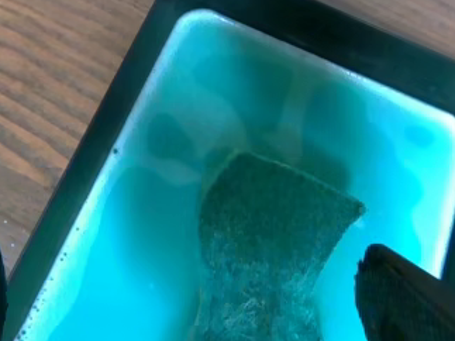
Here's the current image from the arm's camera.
- how far is the hand from the dark green sponge at <271, 261> at the finger tips
- About 10.6 centimetres from the dark green sponge at <271, 261>.
